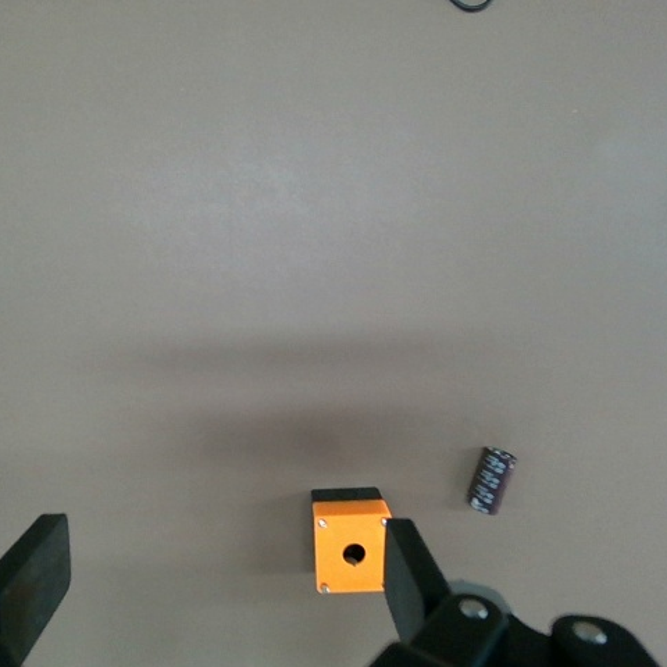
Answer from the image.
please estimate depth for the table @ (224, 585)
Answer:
roughly 22.9 inches
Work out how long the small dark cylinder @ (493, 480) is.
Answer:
roughly 2.6 inches
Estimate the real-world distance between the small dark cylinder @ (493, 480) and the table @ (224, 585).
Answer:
roughly 12.0 inches
